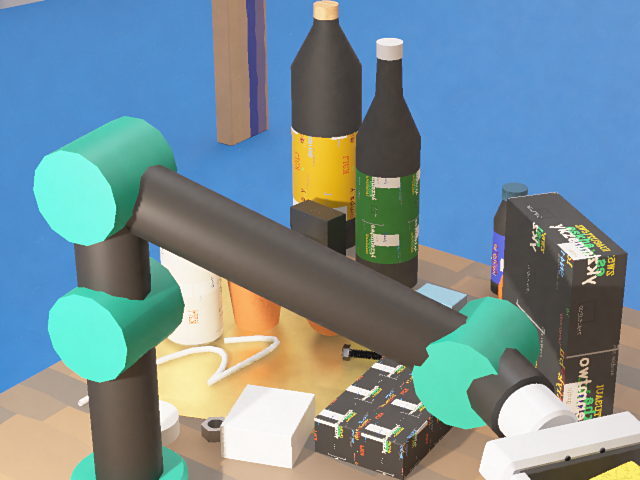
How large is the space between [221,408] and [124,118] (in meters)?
0.39

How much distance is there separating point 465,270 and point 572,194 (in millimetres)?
1789

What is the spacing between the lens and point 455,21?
483.4 cm

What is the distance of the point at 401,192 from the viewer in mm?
1645

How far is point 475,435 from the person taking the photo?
141.9cm

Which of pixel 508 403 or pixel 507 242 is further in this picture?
pixel 507 242

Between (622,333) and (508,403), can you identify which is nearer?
(508,403)

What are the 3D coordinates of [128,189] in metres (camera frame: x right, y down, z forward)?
(-0.154, -0.041, 1.142)

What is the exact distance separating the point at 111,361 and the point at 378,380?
1.112ft

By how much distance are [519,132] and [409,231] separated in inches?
88.93

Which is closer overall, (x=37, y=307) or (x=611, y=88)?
(x=37, y=307)

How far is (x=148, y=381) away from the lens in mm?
1244

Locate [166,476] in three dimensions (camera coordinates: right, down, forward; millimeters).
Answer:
(-140, 216, 1297)

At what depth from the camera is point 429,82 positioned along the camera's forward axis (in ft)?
13.96

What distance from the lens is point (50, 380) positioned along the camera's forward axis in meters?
1.52

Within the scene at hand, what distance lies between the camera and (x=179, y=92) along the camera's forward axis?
4.19 meters

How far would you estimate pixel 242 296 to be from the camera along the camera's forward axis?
5.229ft
